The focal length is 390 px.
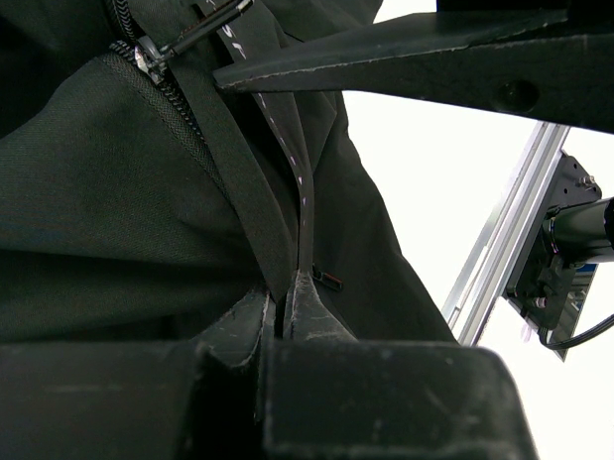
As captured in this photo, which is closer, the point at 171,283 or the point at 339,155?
the point at 171,283

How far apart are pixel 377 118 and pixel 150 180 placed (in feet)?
0.860

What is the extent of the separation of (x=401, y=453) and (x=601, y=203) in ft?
1.456

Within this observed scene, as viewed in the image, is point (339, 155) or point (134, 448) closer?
point (134, 448)

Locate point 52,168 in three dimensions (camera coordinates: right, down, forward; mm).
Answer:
(-74, -18, 112)

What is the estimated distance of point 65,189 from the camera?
0.115 metres

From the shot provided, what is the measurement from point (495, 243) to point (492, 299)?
0.060m

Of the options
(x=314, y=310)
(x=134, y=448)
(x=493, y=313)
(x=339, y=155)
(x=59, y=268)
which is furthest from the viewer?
(x=493, y=313)

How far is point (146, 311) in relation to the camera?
149mm

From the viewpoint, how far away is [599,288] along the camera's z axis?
1.480ft

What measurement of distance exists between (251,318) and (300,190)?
0.065 metres

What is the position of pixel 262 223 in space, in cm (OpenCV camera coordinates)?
(-1.3, -0.2, 11.3)

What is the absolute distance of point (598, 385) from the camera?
42.3cm

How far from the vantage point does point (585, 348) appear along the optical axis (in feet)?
1.390

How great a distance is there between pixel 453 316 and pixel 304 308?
28.8cm

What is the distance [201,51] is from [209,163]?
3.5 centimetres

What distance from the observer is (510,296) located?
378 mm

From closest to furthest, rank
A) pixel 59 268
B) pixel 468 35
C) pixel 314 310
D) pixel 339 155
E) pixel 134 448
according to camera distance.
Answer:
pixel 134 448 < pixel 468 35 < pixel 314 310 < pixel 59 268 < pixel 339 155

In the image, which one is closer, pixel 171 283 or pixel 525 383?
pixel 171 283

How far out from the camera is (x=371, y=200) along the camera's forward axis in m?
0.303

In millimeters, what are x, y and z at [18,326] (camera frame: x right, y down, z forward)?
(-110, 37, 145)

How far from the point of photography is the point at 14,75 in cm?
14.6

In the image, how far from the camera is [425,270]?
13.43 inches
